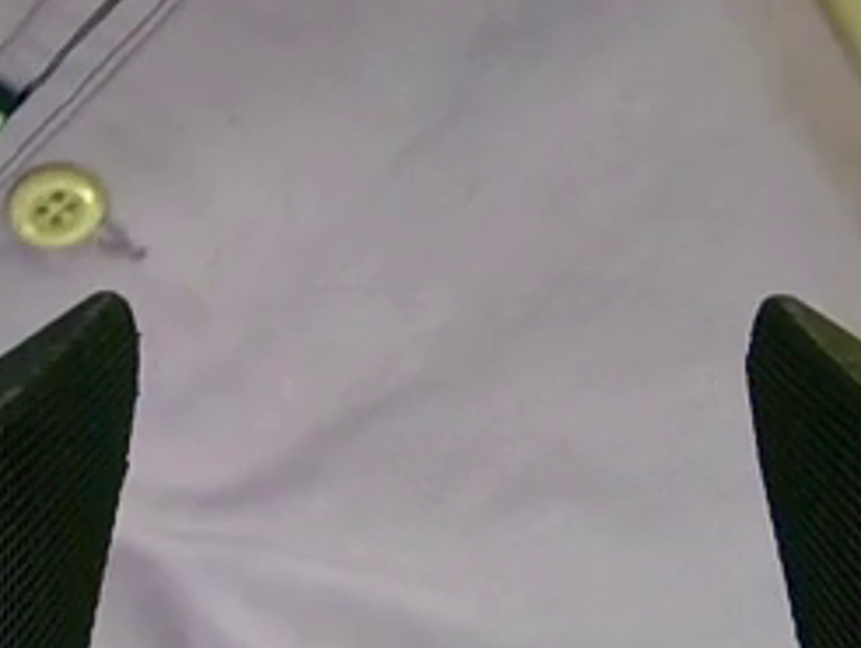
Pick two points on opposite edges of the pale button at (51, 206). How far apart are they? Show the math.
Physical size ≈ 1.5 cm
Opposite edges: (12, 206), (106, 206)
Size in the image = 106 - 12 = 94 px
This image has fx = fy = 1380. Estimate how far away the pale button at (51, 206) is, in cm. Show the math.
Distance = focal length * physical size / size in the image = 1380 * 1.5 / 94 = 22.0 cm
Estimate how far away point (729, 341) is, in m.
0.26
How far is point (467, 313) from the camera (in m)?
0.25
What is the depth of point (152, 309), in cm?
23.2
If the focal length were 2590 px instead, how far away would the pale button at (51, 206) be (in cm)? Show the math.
Distance = focal length * physical size / size in the image = 2590 * 1.5 / 94 = 41.3 cm
